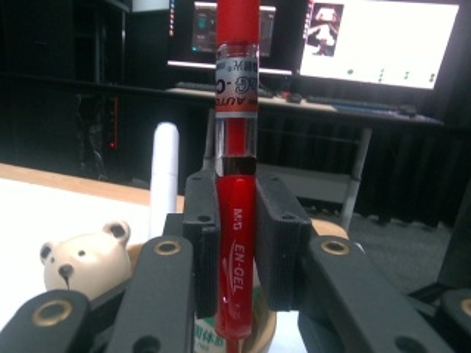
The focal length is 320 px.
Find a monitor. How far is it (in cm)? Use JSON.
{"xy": [373, 41], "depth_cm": 144.2}
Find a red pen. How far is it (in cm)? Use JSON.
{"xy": [231, 312], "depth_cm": 9.0}
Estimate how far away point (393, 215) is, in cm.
204.5
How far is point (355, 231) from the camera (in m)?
1.907
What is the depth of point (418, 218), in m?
2.015
